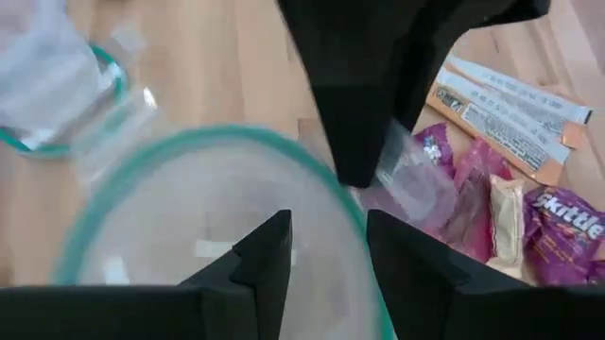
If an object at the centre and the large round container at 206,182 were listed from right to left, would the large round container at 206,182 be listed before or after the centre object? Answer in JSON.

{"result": "after"}

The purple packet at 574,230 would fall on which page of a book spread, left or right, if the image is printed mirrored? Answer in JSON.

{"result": "left"}

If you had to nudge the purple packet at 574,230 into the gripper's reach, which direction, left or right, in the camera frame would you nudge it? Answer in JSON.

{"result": "left"}

